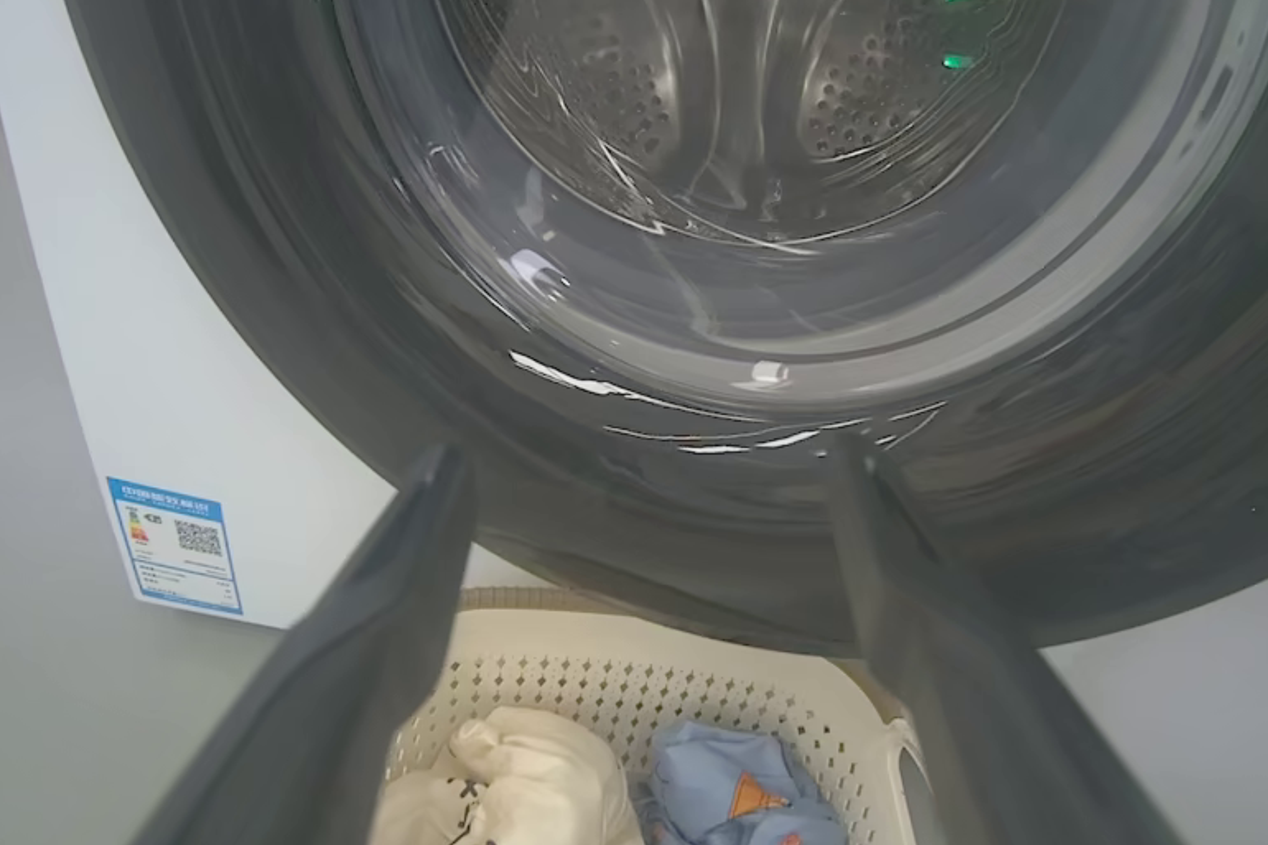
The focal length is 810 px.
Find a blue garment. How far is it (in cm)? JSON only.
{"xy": [745, 830], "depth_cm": 42.5}
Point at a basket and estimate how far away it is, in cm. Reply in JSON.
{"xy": [605, 669], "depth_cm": 48.0}
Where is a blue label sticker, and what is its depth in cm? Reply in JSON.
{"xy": [173, 529], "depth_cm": 47.6}
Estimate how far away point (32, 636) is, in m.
0.509
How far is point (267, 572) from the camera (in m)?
0.492
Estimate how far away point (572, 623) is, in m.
0.459
